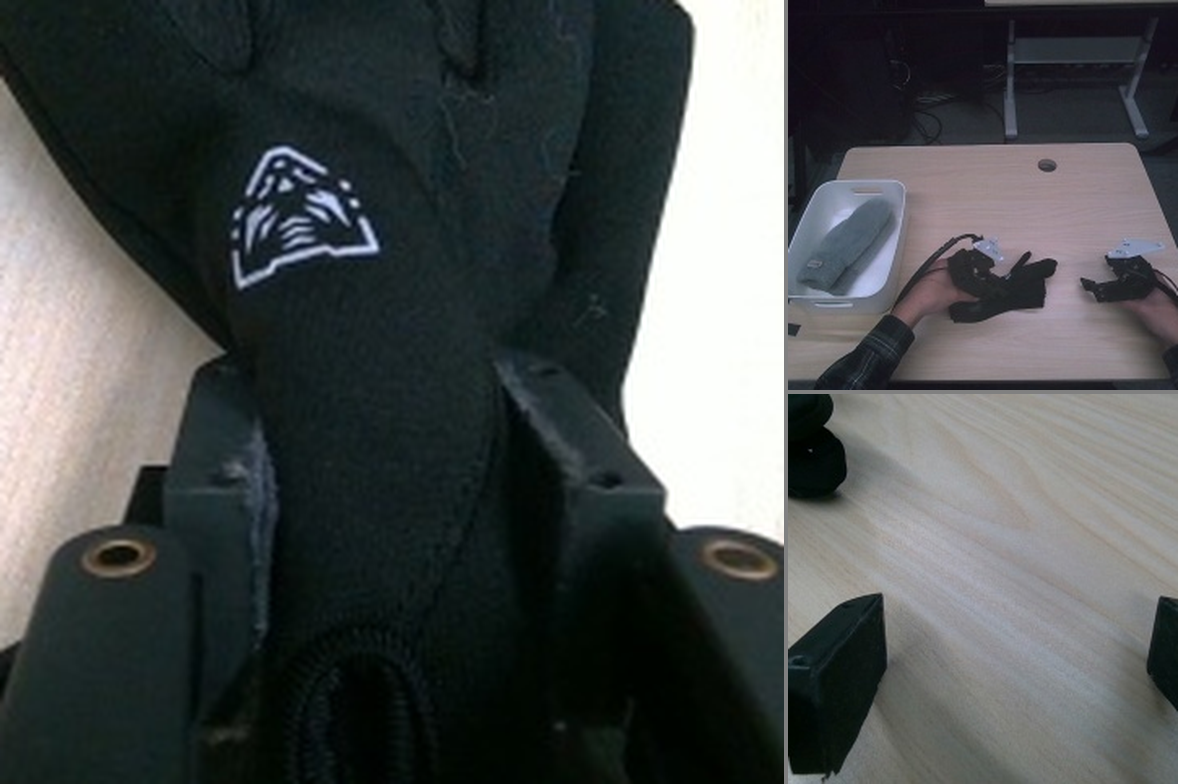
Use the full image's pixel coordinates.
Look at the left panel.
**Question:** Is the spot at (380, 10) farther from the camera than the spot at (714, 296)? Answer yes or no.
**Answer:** no

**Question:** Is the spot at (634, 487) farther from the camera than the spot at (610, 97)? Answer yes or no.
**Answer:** no

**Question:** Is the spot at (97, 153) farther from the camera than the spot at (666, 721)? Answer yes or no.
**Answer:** yes

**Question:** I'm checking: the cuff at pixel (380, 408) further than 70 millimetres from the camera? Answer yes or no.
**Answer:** yes

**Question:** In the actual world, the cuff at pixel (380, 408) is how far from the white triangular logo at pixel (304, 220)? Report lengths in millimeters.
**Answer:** 21 millimetres

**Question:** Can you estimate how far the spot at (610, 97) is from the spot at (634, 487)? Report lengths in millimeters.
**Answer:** 75 millimetres

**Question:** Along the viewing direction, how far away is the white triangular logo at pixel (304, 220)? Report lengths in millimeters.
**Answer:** 89 millimetres

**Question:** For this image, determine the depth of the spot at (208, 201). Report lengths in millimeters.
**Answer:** 91 millimetres

